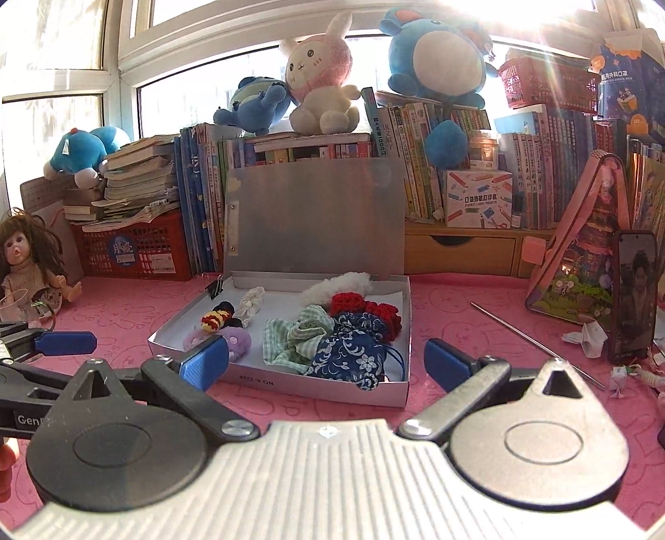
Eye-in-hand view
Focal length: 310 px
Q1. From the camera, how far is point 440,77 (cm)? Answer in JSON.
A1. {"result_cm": 45.4}

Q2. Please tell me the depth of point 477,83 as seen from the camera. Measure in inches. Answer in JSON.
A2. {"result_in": 18.3}

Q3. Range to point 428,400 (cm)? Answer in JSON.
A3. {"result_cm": 27.0}

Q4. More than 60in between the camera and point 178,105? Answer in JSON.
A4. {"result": false}

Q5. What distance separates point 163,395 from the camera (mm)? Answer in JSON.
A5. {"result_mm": 64}

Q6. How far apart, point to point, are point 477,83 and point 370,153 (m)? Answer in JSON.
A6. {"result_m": 0.269}

